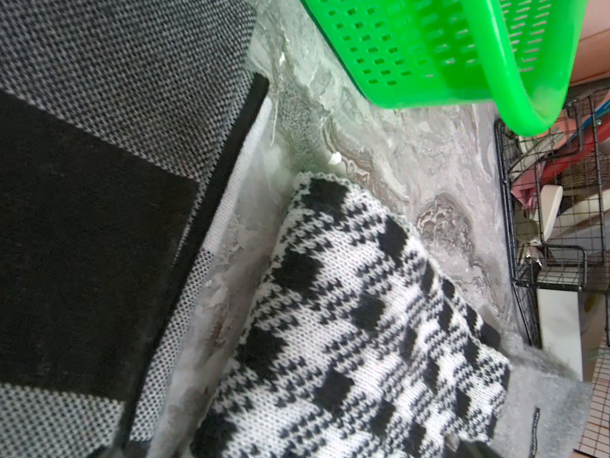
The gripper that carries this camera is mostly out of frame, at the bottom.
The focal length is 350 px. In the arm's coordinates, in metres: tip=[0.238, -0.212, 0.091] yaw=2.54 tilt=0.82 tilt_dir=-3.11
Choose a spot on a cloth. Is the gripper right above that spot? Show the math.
Cloth: pixel (369, 368)
Where the gripper would land: (173, 375)
Error right in the image ≈ 0.075 m
Error up in the image ≈ -0.002 m
Image right, in the arm's axes = (cos(yaw), sin(yaw)) = (cos(2.54), sin(2.54)) = (-0.824, 0.566)
Image up, in the arm's axes = (-sin(yaw), cos(yaw)) = (-0.566, -0.824)
Move = error right × image right + error up × image up = 0.075 × (-0.824, 0.566) + (-0.002) × (-0.566, -0.824) = (-0.061, 0.044) m
Target = tip + move = (0.238, -0.212) + (-0.061, 0.044) = (0.177, -0.168) m
Length of the move = √((-0.061)² + 0.044²) = 0.075 m
Lined up (within 0.02 m)? 0.075 ≥ 0.02, so no
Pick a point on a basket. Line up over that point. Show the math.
Basket: pixel (449, 22)
Where the gripper would land: (173, 375)
Error right in the image ≈ 0.088 m
Error up in the image ≈ 0.143 m
Image right, in the arm's axes = (cos(yaw), sin(yaw)) = (cos(2.54), sin(2.54)) = (-0.824, 0.566)
Image up, in the arm's axes = (-sin(yaw), cos(yaw)) = (-0.566, -0.824)
Move = error right × image right + error up × image up = 0.088 × (-0.824, 0.566) + 0.143 × (-0.566, -0.824) = (-0.153, -0.068) m
Target = tip + move = (0.238, -0.212) + (-0.153, -0.068) = (0.085, -0.280) m
Length of the move = √((-0.153)² + (-0.068)²) = 0.167 m
Lined up before moving (within 0.02 m)? 0.167 ≥ 0.02, so no
